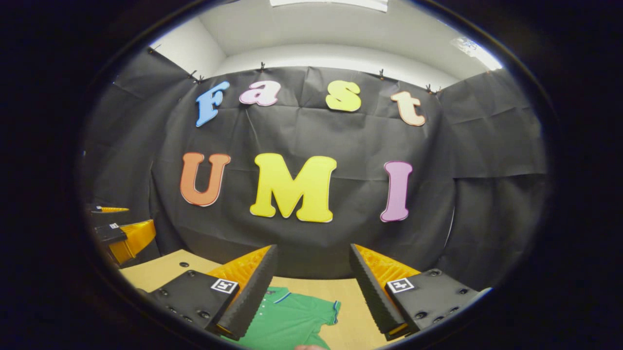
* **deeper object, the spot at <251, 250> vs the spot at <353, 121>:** the spot at <353, 121>
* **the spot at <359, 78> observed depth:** 797 mm
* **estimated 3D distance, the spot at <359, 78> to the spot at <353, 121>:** 450 mm
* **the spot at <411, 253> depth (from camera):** 595 mm
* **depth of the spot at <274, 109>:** 712 mm
